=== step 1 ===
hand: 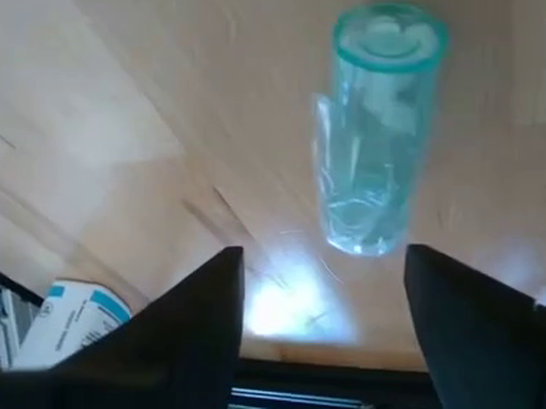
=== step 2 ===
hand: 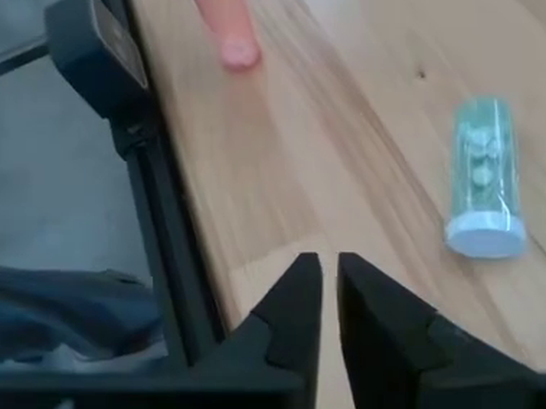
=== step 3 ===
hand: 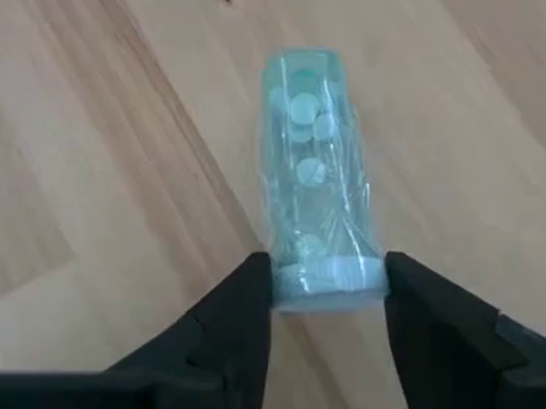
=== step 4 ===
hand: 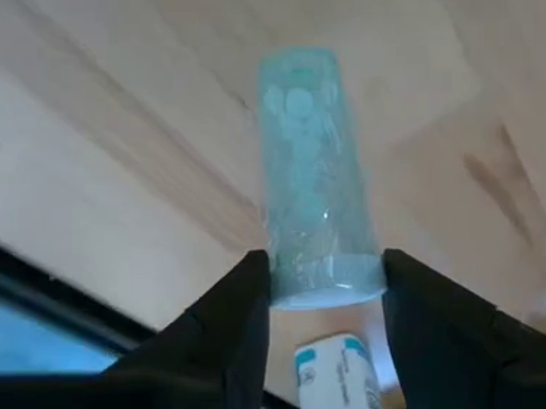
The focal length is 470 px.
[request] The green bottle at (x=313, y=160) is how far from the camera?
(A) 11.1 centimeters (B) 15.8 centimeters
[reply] (A)
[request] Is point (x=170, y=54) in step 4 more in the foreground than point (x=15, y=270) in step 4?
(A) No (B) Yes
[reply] (B)
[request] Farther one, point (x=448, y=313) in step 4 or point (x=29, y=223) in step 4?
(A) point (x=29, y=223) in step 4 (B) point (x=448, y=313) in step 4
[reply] (A)
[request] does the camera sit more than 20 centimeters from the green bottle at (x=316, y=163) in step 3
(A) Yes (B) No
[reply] (B)
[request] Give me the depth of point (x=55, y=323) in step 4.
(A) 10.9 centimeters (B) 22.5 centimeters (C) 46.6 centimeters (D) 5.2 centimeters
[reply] (B)
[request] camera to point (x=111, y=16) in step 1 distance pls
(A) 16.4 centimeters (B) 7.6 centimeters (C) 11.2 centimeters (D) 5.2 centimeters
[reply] (C)
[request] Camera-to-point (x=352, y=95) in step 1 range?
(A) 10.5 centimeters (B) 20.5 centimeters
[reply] (A)
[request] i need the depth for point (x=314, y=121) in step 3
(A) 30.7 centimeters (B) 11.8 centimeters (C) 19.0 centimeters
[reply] (B)
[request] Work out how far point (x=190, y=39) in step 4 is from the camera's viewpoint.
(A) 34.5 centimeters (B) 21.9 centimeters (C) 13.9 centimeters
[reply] (C)
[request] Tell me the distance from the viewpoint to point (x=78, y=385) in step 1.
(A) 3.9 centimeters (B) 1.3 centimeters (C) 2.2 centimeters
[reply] (A)
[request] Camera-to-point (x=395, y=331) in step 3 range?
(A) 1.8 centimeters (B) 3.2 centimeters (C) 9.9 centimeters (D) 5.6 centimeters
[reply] (C)
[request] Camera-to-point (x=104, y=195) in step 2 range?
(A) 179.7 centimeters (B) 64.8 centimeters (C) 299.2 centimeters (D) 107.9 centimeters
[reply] (D)
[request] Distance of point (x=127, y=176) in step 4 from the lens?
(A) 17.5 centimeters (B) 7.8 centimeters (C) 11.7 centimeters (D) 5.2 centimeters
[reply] (A)
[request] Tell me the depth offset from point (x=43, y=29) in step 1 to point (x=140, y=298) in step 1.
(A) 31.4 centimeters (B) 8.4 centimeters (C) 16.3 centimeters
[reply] (C)
